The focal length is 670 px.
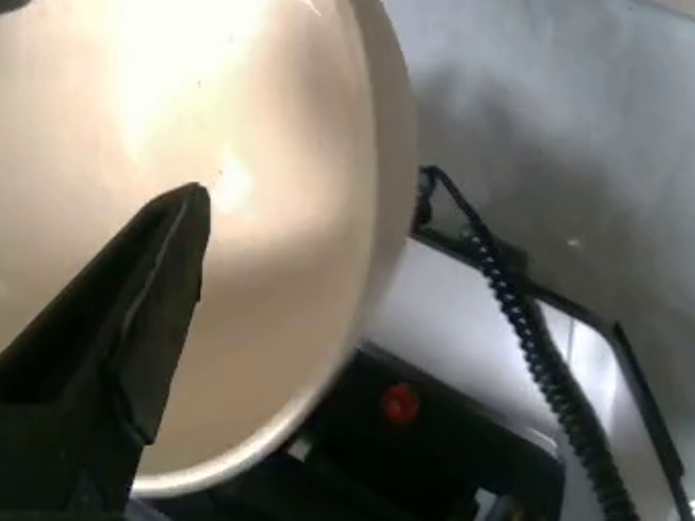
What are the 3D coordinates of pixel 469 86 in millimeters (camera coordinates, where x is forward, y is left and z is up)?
(703, -132, 187)

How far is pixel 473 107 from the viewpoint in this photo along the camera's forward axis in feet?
2.311

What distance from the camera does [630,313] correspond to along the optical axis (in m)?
0.651

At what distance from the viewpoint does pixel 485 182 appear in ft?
2.315

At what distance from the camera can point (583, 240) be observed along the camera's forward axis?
2.175ft

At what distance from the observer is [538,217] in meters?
0.682

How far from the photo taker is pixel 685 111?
23.69 inches

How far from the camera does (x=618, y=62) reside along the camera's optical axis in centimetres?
62.2

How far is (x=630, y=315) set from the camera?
2.137 ft

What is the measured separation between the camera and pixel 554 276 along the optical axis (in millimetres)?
678

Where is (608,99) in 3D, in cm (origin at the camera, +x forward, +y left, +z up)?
(63.7, -26.0, 16.1)

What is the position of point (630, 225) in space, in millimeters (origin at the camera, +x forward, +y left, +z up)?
(639, -281, 34)
